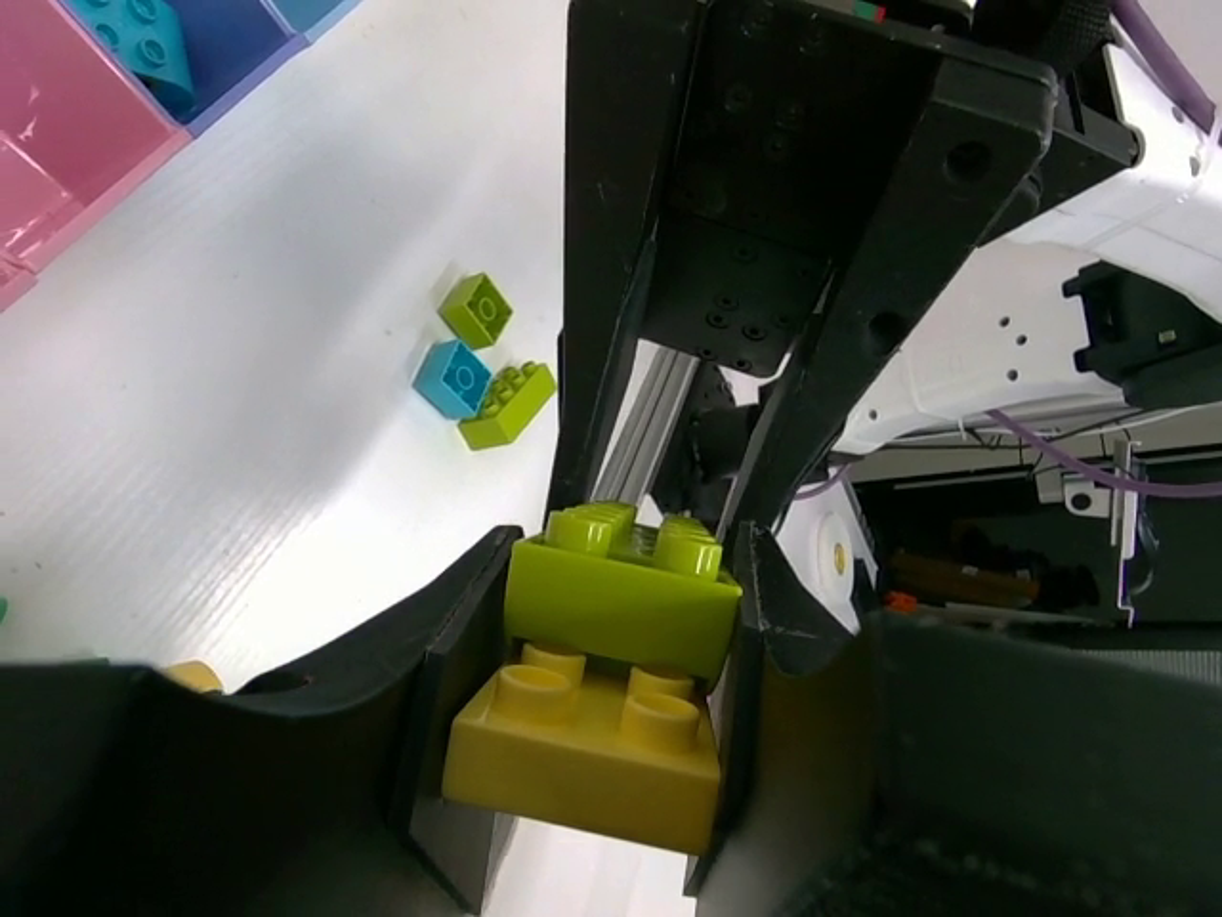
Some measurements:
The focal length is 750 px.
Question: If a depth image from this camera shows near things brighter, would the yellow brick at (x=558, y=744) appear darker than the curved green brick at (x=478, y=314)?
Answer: no

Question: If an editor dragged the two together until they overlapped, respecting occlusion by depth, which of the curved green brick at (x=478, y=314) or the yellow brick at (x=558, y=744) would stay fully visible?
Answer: the yellow brick

